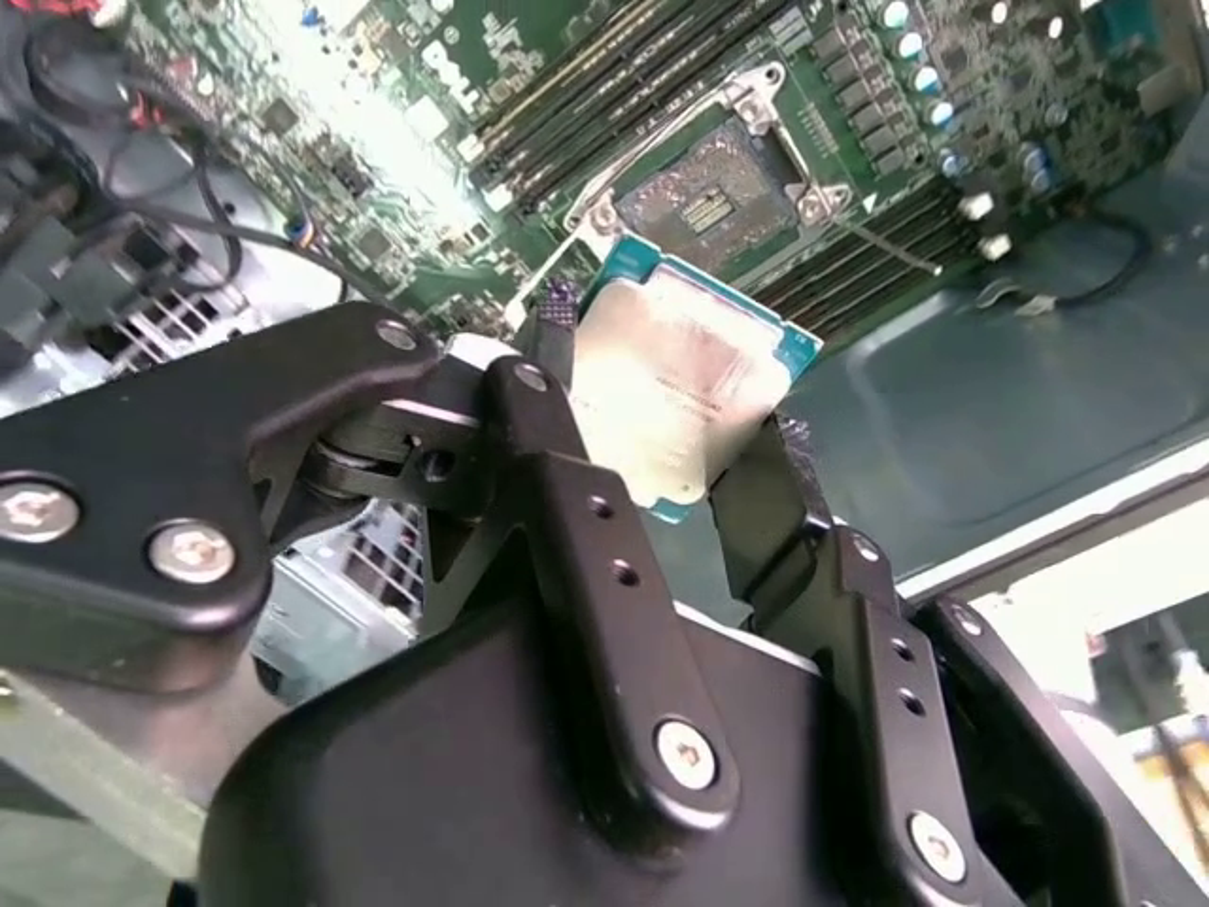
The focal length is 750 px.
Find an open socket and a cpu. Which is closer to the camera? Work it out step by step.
Open socket: at (728, 186), depth ≈ 30.1 cm
Cpu: at (684, 384), depth ≈ 14.4 cm
Compare the depths: 14.4 < 30.1
Closer: cpu
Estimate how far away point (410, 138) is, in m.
0.29
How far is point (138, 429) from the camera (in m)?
0.07
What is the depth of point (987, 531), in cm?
22.3
